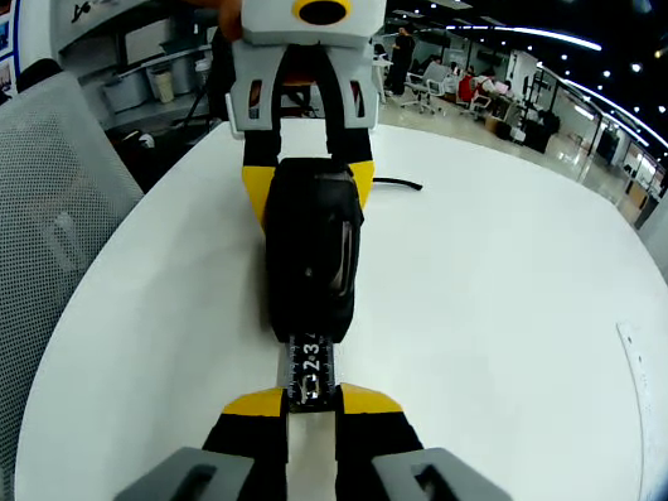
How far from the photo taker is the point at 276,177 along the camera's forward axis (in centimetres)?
13.4

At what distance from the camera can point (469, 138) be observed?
311.2 centimetres

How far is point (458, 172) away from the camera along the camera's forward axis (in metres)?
0.353

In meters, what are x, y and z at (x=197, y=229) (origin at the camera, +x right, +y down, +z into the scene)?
(-0.123, -0.020, 0.219)

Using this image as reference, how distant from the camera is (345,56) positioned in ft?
0.435

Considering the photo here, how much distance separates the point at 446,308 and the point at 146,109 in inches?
57.53

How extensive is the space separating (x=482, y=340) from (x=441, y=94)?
4.677 metres

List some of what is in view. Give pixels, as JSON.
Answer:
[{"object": "grey mesh chair", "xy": [22, 239]}]

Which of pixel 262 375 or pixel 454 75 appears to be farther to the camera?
pixel 454 75

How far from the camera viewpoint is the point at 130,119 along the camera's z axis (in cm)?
87.7

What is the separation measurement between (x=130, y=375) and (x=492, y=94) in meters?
5.521

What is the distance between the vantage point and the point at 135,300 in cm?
15.6

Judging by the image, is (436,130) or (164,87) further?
(436,130)

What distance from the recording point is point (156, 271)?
17.8 cm

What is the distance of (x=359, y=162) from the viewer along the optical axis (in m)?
0.165

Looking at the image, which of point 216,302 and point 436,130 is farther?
point 436,130

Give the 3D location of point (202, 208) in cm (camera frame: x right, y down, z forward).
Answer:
(-13.0, -4.3, 24.1)

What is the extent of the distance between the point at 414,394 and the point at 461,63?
20.443 ft
